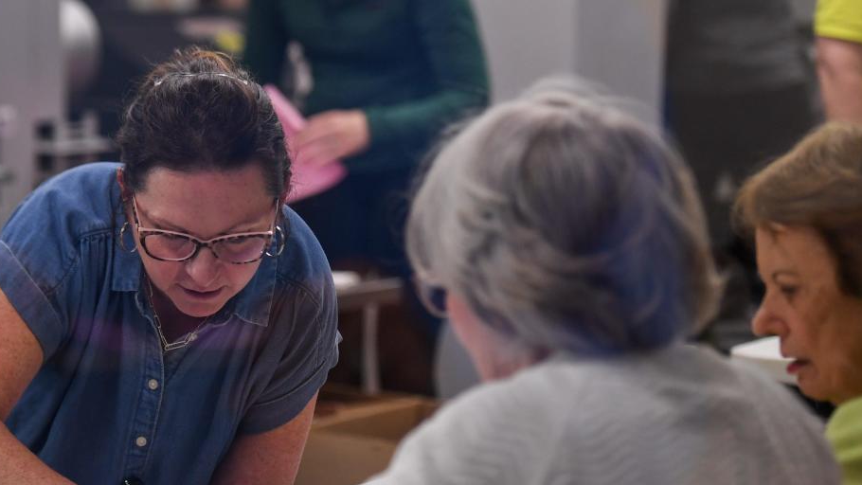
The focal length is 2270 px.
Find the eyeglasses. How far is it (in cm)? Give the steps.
Position in the image: (216, 244)
Edges: (139, 242), (283, 244)
Size in the image = √((283 − 139)² + (244 − 242)²) = 144 px
Real size ≈ 15.1 cm
Distance = focal length × real size ÷ size in the image = 2270 × 15.1 ÷ 144 = 238.0 cm
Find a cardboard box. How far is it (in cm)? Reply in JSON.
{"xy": [355, 438], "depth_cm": 322.6}
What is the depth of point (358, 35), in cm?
393.8
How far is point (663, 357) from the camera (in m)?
1.773
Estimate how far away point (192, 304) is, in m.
2.429
